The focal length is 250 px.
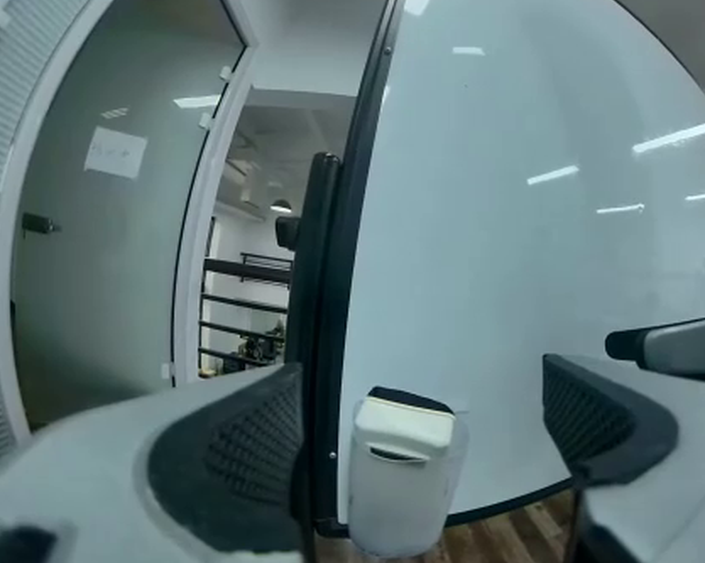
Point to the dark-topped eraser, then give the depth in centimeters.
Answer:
(409, 401), 14.5 centimeters

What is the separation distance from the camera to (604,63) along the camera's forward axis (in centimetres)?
16.1

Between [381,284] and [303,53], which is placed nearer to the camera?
[381,284]

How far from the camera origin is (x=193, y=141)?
1.285 meters

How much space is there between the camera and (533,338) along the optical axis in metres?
0.188

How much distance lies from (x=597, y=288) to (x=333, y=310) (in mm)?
257

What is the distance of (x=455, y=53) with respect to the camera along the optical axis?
168 millimetres

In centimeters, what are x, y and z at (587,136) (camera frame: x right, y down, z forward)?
(25.0, -15.6, 17.2)

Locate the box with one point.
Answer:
[401, 481]

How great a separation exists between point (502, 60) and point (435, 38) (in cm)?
7.5

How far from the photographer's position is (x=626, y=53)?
156 mm

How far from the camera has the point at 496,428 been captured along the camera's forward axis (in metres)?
0.193

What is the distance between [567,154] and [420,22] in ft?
0.662

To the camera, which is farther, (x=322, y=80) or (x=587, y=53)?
(x=322, y=80)

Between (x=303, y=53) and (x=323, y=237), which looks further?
(x=303, y=53)

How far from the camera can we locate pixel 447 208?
0.179 meters

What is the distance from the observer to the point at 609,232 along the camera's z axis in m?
0.181

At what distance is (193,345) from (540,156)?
183.9 cm

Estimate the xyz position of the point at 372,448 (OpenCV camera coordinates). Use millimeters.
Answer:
(7, 93, 133)
